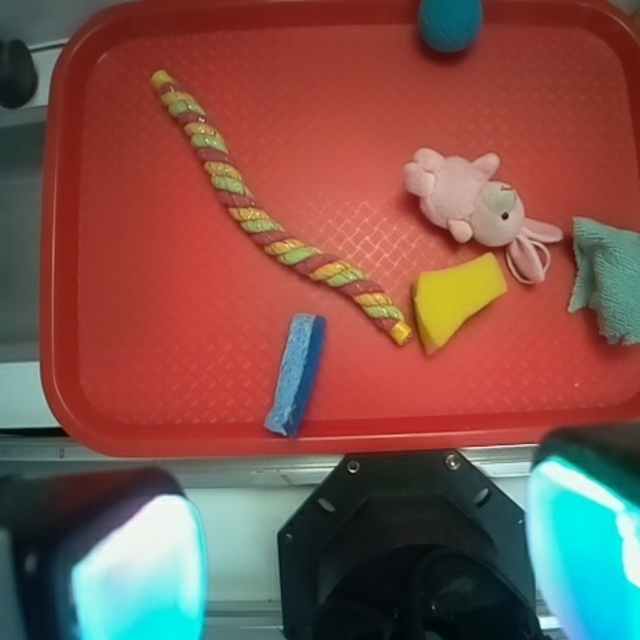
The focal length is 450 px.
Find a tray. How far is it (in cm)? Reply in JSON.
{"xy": [167, 311], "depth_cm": 28.3}
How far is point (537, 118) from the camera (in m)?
0.297
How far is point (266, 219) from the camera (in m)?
0.284
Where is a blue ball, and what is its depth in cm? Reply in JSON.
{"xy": [451, 23], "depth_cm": 26.8}
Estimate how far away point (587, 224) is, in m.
0.275
